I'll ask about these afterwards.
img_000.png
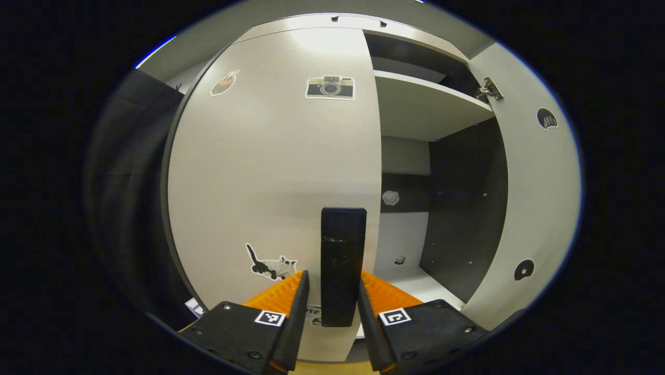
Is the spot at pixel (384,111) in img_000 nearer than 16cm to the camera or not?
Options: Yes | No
No
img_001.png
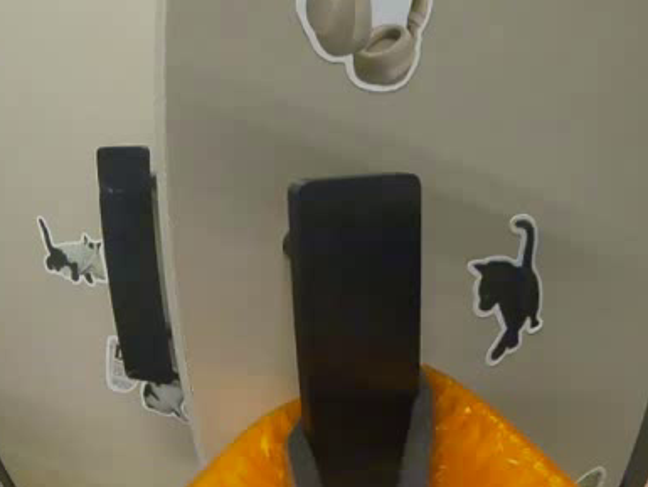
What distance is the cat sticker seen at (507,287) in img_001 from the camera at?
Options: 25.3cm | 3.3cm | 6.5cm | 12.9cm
12.9cm
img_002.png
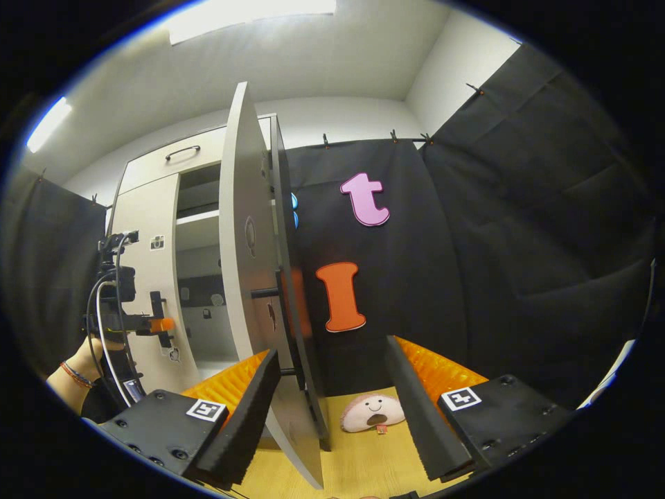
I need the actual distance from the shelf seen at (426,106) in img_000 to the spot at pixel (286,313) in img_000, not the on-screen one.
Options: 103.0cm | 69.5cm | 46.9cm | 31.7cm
31.7cm
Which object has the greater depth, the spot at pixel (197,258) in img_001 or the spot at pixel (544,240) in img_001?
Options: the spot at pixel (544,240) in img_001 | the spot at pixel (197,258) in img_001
the spot at pixel (544,240) in img_001
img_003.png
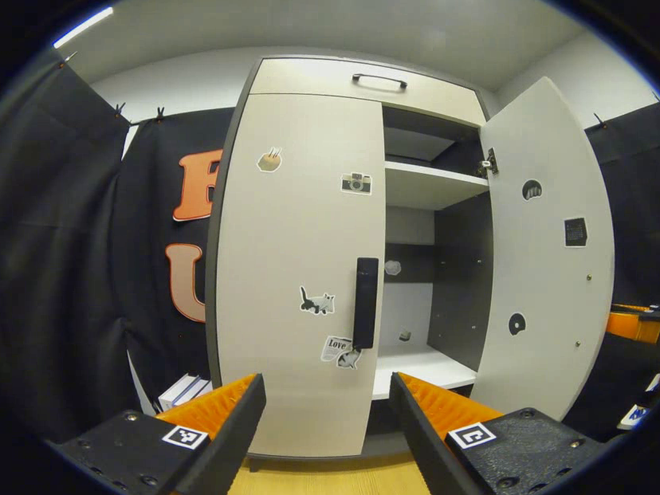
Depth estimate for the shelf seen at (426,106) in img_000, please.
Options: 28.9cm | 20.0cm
20.0cm
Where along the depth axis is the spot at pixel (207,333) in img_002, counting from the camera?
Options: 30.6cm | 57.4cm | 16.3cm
30.6cm
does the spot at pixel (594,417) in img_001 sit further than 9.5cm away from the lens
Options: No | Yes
Yes
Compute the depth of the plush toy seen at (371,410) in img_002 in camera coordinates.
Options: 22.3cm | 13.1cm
22.3cm
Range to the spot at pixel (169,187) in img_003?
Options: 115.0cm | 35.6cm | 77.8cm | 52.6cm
77.8cm
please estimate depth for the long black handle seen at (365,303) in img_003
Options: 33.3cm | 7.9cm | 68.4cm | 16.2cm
33.3cm
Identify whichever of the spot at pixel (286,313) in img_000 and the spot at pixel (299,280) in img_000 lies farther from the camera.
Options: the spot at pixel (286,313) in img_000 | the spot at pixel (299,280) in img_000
the spot at pixel (299,280) in img_000
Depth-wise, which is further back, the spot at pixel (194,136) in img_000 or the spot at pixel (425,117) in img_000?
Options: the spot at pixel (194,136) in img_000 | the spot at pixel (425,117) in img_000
the spot at pixel (425,117) in img_000
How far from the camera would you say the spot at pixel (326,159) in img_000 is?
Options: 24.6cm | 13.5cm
13.5cm
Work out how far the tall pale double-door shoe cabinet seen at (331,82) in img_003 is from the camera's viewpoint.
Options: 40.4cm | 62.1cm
40.4cm
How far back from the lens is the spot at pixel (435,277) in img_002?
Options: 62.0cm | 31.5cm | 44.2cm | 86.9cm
44.2cm
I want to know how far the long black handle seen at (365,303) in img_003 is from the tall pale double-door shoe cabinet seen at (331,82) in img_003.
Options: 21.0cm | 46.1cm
46.1cm
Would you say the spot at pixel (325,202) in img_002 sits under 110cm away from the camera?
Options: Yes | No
Yes
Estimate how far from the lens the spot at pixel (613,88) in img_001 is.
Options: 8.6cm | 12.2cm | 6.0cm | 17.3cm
12.2cm
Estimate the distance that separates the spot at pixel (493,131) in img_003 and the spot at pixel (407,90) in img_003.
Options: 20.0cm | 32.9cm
20.0cm
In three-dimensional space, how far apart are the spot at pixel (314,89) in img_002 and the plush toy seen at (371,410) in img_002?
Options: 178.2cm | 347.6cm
178.2cm
